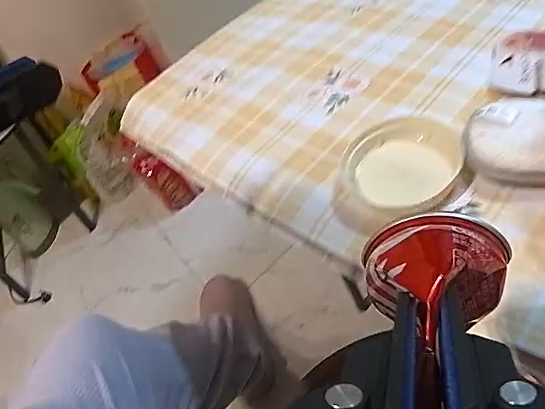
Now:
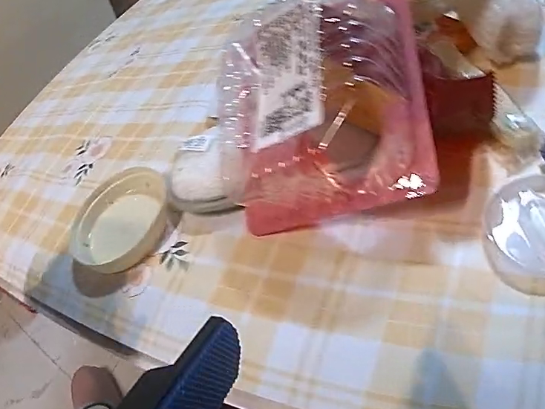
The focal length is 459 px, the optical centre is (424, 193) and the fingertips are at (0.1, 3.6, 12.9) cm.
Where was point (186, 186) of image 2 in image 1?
[491, 153]
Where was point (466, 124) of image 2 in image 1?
out of view
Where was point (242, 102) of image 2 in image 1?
out of view
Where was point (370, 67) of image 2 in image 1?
out of view
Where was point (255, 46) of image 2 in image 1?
out of view
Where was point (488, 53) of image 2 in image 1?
out of view
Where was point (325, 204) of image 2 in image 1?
out of view
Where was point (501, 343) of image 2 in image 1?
out of view
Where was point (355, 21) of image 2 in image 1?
out of view
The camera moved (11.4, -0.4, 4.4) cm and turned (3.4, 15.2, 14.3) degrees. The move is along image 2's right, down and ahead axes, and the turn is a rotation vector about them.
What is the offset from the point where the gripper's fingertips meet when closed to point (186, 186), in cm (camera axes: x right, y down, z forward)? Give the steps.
Same point in image 1: (491, 153)
Lens distortion: too large to triangulate
Depth by eye ≈ 27.6 cm
Right of the camera ≈ -15.8 cm
Down from the camera ≈ -0.5 cm
Offset = (right, down, depth) − fingertips = (-15.8, -0.5, 27.6) − (0.1, 3.6, 12.9) = (-15.9, -4.1, 14.7) cm
Would closing now pinch that exact spot? no
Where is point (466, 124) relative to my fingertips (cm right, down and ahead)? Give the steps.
Same point in image 1: out of view, so can't triangulate
Depth by eye ≈ 26.1 cm
Right of the camera = (x − centre x) × depth ÷ focal length = (466 − 424) × 26.1 ÷ 459 = 2.4 cm
Down from the camera = (y − centre y) × depth ÷ focal length = (124 − 193) × 26.1 ÷ 459 = -3.9 cm
Offset = (right, down, depth) − fingertips = (2.4, -3.9, 26.1) − (0.1, 3.6, 12.9) = (2.3, -7.5, 13.2) cm
Would closing now pinch that exact spot? no
